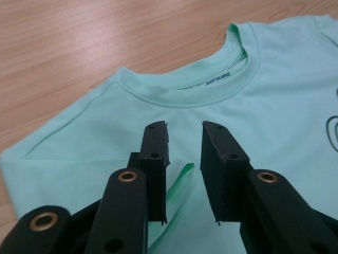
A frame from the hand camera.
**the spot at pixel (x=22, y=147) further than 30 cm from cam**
no

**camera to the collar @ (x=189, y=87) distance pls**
about 17.6 cm

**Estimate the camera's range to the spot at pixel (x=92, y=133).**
about 15.2 cm

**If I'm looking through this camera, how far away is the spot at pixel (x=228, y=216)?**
about 7.9 cm

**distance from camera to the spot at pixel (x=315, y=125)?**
about 16.7 cm

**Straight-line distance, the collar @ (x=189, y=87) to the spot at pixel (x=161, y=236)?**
about 10.6 cm

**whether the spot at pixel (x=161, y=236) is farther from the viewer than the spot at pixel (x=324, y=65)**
no

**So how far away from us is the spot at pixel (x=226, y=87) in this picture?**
about 17.6 cm

